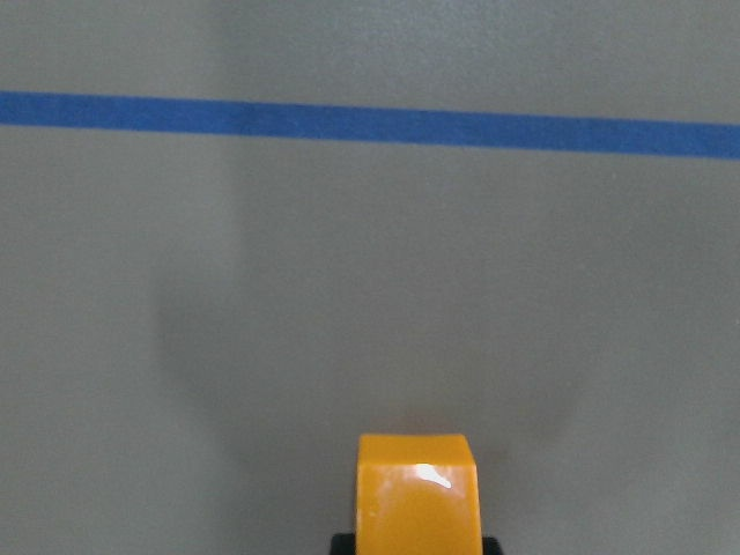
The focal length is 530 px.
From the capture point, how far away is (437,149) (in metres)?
0.158

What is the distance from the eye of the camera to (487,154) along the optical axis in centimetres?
15.7

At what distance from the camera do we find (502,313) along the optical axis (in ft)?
0.530

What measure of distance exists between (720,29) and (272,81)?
0.130 m

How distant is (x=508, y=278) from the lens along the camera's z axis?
0.527ft

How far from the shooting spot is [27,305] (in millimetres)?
165

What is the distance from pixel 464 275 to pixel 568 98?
0.059 meters

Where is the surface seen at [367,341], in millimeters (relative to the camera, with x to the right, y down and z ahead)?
(-1, 20, 163)

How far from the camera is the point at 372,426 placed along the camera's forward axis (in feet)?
0.544

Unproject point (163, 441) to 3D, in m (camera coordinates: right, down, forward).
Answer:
(-0.065, 0.052, 0.168)

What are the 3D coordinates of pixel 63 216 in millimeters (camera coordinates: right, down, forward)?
(-94, -18, 163)

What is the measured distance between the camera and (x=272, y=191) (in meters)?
0.160

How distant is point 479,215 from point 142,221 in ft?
0.333

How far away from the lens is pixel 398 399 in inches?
6.49

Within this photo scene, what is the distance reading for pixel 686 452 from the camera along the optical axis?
16.4 cm

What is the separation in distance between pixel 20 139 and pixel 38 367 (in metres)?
0.070

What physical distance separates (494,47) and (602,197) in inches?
2.12

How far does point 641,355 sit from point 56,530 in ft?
0.634
